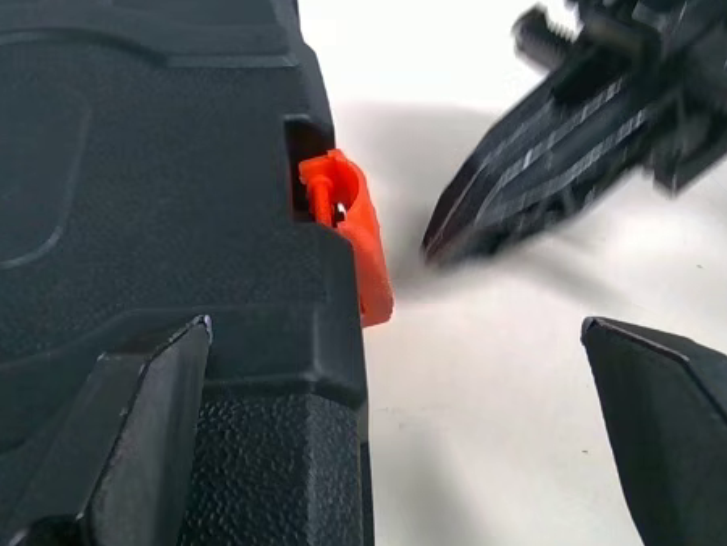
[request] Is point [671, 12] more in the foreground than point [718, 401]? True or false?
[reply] false
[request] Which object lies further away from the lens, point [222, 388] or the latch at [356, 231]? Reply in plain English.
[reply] The more distant is the latch at [356, 231].
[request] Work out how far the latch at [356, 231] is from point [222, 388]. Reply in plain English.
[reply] About 2.0 inches apart.
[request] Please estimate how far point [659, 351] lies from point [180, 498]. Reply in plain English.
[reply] approx 2.6 inches
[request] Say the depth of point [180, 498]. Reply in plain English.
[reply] Estimated at 3.3 inches.
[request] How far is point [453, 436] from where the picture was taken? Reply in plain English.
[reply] Approximately 6.4 inches.
